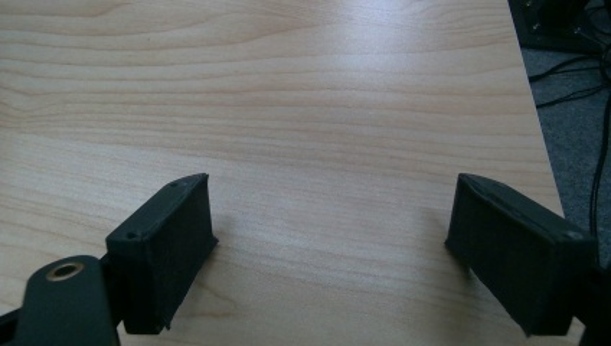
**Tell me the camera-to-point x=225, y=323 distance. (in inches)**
~3.6 inches.

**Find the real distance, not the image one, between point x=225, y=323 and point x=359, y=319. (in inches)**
~1.6 inches.

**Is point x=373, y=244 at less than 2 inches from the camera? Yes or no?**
No.

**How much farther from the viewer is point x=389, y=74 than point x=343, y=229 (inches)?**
~1.3 inches.

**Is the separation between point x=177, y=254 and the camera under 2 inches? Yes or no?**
No.

